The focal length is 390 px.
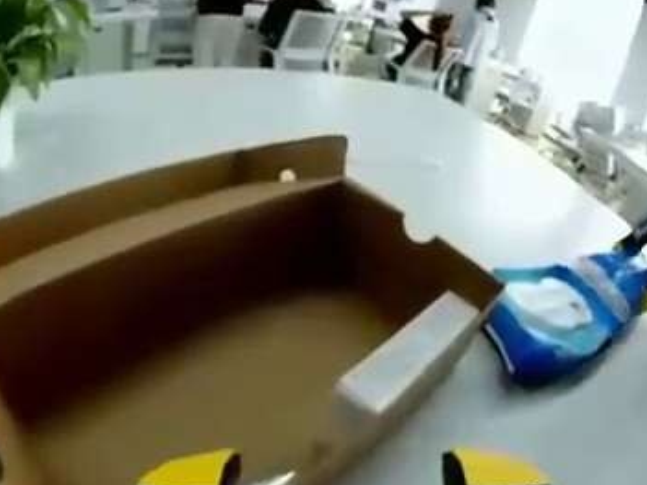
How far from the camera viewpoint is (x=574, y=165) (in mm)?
3299

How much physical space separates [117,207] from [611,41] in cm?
569.5

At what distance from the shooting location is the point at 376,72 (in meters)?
3.504

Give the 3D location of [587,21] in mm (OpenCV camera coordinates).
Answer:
(3448, -3135, 3763)

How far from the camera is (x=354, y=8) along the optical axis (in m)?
3.672

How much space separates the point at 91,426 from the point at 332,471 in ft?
0.498

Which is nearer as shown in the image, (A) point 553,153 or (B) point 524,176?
(B) point 524,176

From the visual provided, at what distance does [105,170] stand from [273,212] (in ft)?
1.002

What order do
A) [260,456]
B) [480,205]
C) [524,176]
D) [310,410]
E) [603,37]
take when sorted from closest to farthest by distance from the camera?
1. [260,456]
2. [310,410]
3. [480,205]
4. [524,176]
5. [603,37]

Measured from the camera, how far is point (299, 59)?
102.48 inches

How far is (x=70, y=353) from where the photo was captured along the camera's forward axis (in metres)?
0.195

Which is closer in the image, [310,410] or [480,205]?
[310,410]

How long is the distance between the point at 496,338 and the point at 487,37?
3.763m

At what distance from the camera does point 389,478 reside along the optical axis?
206 mm

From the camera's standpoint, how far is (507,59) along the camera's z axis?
4855mm

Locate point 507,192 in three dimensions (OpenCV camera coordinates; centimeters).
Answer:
(31.0, -9.0, 60.9)

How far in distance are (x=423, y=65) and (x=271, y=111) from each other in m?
2.752

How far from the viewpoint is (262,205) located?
26.2cm

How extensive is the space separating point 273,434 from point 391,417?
0.240ft

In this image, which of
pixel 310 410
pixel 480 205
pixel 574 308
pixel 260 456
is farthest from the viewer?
pixel 480 205

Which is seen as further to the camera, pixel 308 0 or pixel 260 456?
pixel 308 0

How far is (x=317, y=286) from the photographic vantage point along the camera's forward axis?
12.86 inches

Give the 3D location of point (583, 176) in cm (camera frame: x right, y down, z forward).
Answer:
(250.1, -71.6, 316.7)
